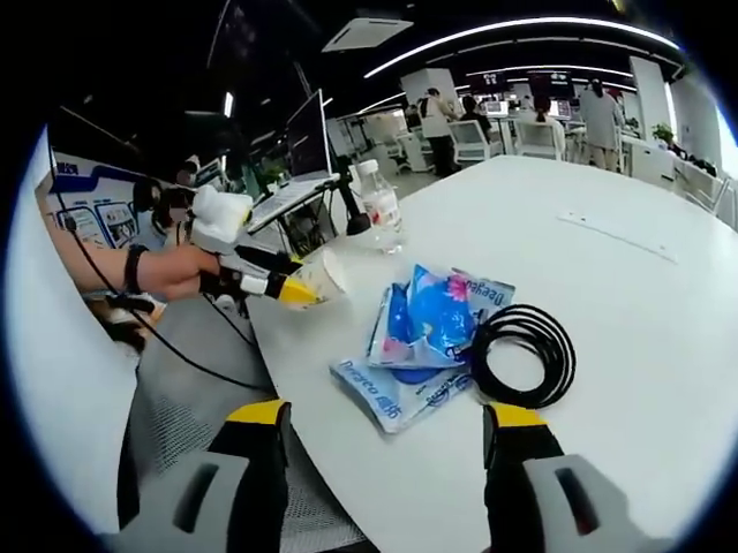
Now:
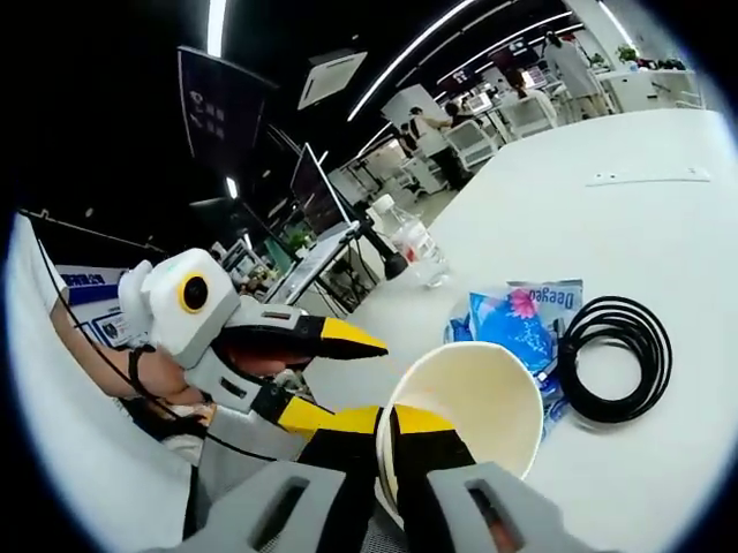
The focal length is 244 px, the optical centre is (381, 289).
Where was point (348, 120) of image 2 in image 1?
[365, 77]
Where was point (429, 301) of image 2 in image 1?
[379, 262]
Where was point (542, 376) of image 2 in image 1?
[457, 350]
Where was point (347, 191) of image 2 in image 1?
[337, 143]
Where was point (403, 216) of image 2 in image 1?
[381, 182]
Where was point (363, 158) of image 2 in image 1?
[363, 116]
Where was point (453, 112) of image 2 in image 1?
[469, 106]
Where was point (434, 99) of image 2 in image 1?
[455, 88]
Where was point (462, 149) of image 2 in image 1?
[460, 143]
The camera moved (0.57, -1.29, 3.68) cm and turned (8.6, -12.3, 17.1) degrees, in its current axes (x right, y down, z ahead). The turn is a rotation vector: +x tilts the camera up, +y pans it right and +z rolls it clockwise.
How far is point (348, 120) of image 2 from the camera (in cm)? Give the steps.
In image 1: (365, 77)
Lens distortion: too large to triangulate
Depth ≈ 432.8 cm
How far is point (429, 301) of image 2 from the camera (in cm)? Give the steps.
In image 1: (379, 262)
Lens distortion: small
Without the rotation = (379, 262) rotated by (-8.6, 12.3, -17.1) degrees = (429, 292)
Parallax in y = 292 − 301 = -9 px, too small to triangulate
Depth ≈ 40.6 cm
